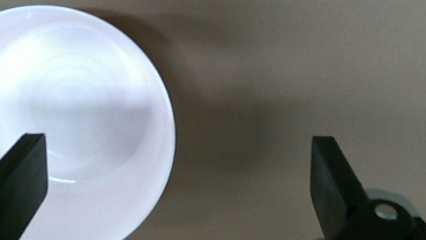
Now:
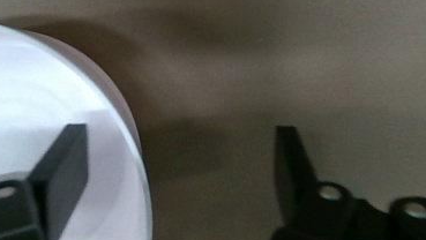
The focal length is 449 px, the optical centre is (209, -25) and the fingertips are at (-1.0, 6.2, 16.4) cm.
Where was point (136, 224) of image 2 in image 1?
[163, 163]
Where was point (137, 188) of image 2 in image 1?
[160, 138]
